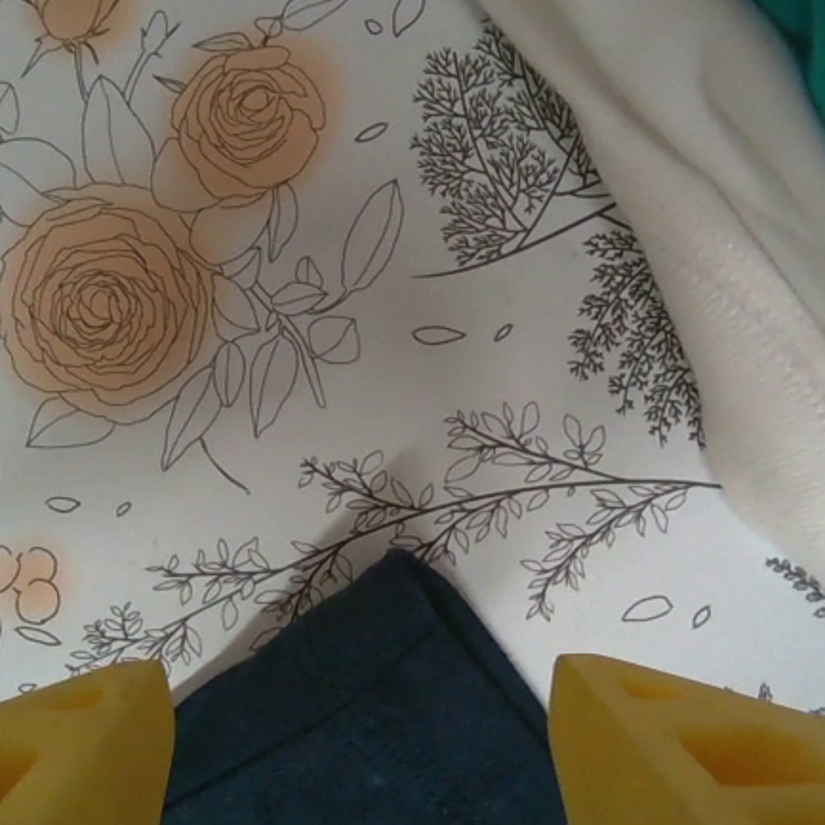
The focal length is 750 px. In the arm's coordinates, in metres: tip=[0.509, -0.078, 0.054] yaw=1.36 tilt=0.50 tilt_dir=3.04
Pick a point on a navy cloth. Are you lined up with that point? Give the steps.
Navy cloth: pixel (378, 738)
Spot straight below the gripper: (371, 627)
Gap right in the image ≈ 0.001 m
Gap up in the image ≈ -0.020 m
Image right, in the arm's axes = (cos(yaw), sin(yaw)) = (cos(1.36), sin(1.36)) = (0.209, 0.978)
Image up, in the arm's axes = (-sin(yaw), cos(yaw)) = (-0.978, 0.209)
Move = gap right * image right + gap up * image up = 0.001 * (0.209, 0.978) + (-0.020) * (-0.978, 0.209) = (0.020, -0.003) m
Goal = tip + move = (0.509, -0.078) + (0.020, -0.003) = (0.529, -0.081) m
Distance to move = sqrt(0.020^2 + (-0.003)^2) = 0.02022 m
Lined up (within 0.02 m)? 0.02022 >= 0.02, so no
